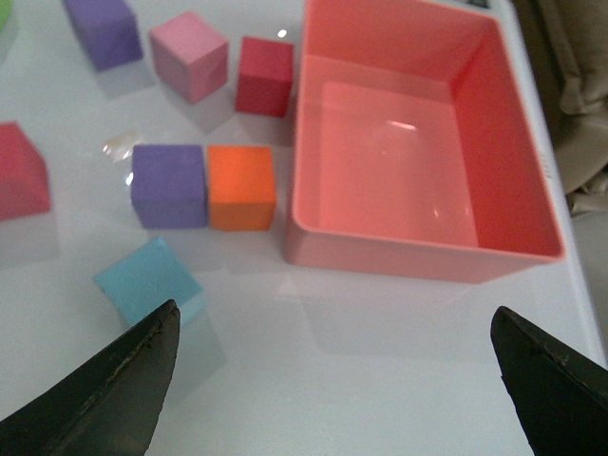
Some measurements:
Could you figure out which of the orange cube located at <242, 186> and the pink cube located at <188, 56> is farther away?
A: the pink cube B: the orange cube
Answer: A
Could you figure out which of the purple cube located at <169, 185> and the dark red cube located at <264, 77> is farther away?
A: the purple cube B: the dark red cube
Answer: B
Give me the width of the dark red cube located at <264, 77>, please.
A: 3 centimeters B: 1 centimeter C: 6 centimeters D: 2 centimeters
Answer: C
